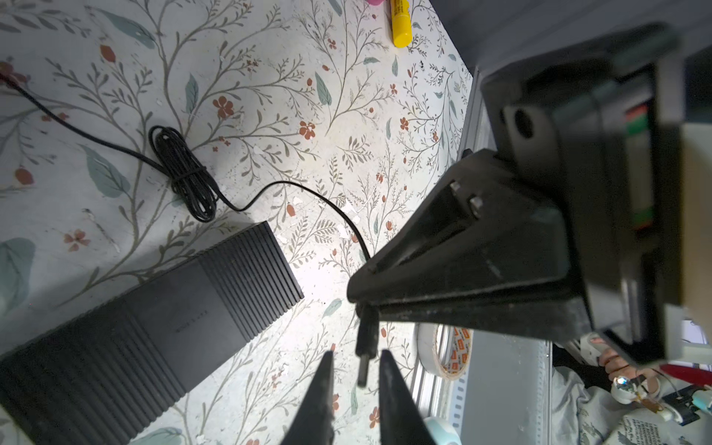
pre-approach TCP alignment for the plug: 0.2 inches right, 0.5 inches up.
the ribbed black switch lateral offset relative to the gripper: 4.4 inches left.
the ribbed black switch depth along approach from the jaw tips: 1.7 inches.
